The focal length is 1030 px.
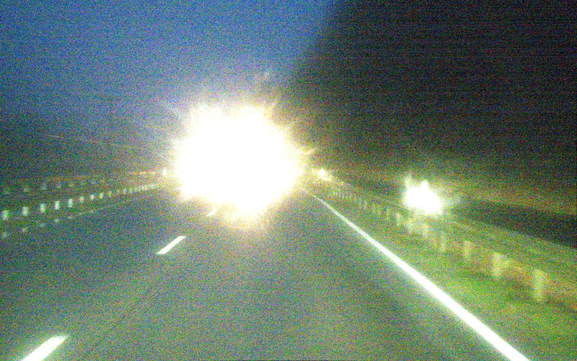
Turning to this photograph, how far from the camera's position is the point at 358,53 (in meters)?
57.6

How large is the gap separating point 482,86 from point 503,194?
12.2m

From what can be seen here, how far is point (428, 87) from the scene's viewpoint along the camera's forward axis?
4553 cm

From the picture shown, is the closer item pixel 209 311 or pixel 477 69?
pixel 209 311

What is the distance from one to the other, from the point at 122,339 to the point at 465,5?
1085 inches

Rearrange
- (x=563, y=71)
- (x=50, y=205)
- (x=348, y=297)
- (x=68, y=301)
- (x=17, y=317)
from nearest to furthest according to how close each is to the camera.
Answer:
(x=17, y=317), (x=68, y=301), (x=348, y=297), (x=563, y=71), (x=50, y=205)

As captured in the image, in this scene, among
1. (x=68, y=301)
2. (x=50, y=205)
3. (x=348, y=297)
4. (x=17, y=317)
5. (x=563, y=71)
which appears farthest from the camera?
(x=50, y=205)

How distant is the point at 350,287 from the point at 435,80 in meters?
34.0

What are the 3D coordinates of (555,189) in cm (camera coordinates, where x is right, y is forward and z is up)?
(415, 1589, -20)

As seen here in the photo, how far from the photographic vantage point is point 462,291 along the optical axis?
11.7 m

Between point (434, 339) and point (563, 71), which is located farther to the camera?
point (563, 71)

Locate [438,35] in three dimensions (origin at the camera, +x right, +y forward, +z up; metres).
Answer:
(5.80, 39.47, 5.38)

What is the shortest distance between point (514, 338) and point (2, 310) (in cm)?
483

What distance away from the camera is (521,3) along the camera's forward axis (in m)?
26.0

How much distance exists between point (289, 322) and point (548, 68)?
15.8 meters

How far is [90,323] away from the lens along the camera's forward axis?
354 inches

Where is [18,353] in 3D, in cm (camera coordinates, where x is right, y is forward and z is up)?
(-196, 755, -129)

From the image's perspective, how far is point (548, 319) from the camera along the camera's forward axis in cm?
937

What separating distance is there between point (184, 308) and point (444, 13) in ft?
91.4

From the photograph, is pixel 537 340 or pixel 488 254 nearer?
pixel 537 340

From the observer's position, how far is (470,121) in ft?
103

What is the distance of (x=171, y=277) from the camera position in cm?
1266

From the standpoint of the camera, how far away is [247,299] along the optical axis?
10888mm
